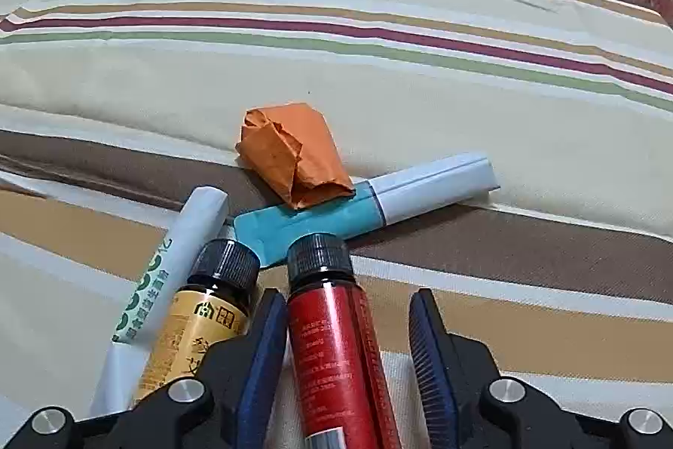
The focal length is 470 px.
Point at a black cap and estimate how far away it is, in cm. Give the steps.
Position in the image: (312, 254)
Edges: (287, 263), (349, 252)
Size in the image = √((349 - 287)² + (263 - 252)²) = 63 px
Physical size ≈ 1.8 cm
Depth = focal length · physical size / size in the image = 470 · 1.8 / 63 = 13.4 cm
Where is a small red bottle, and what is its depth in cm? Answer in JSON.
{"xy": [350, 428], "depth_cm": 9.6}
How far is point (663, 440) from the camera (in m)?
0.058
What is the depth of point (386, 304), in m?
0.144
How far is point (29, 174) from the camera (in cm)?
18.0
